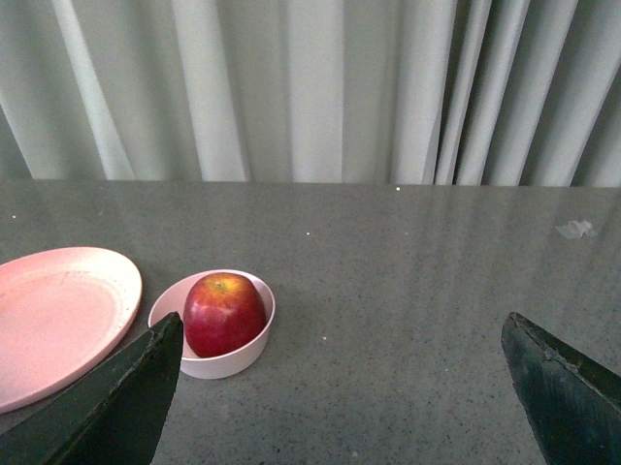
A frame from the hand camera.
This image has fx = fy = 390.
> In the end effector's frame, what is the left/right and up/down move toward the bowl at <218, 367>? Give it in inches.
The alignment correction needed for the bowl at <218, 367> in the gripper's frame is 3.6 in to the left and 8.2 in down.
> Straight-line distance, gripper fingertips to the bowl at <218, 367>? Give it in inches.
The bowl at <218, 367> sits 11.1 in from the gripper's fingertips.
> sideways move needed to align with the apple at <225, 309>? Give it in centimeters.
The arm's lateral step to align the jaws with the apple at <225, 309> is 8.5 cm to the left.
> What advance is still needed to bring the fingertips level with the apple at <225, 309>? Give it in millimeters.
Looking down the gripper's axis, the fingertips are behind the apple at <225, 309> by 193 mm.
